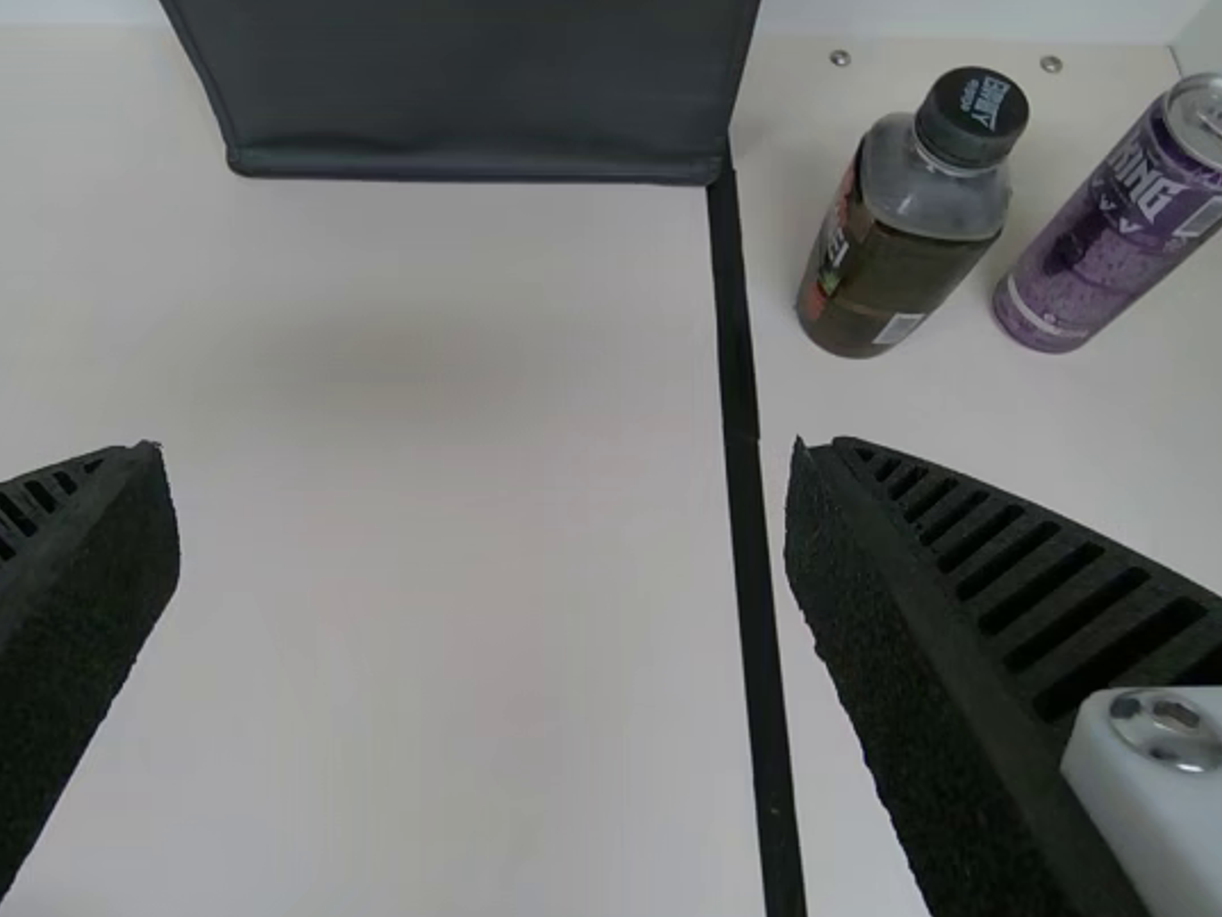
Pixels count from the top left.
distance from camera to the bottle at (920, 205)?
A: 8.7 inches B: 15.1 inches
B: 15.1 inches
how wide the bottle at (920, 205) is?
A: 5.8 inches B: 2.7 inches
B: 2.7 inches
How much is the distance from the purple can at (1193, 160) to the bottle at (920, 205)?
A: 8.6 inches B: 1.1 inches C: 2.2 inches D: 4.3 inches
D: 4.3 inches
